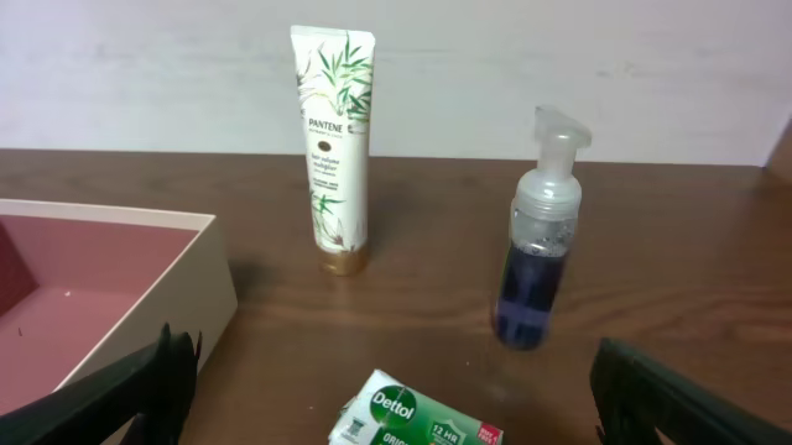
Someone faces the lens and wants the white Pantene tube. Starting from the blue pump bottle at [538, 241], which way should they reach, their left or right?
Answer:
right
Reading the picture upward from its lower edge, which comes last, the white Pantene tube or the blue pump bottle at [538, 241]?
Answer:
the white Pantene tube
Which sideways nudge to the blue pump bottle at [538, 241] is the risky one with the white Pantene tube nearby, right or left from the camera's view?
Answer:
left
